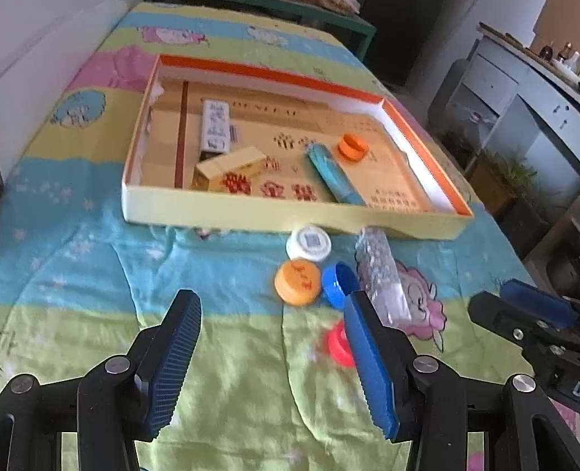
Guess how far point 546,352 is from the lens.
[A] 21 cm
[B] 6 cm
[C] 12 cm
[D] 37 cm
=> [C] 12 cm
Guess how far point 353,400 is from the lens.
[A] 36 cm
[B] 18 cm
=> [B] 18 cm
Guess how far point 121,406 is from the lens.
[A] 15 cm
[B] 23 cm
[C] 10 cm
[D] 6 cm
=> [D] 6 cm
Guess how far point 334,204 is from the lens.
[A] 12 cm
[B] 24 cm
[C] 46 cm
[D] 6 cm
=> [B] 24 cm
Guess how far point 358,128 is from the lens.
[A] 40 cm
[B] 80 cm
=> [A] 40 cm
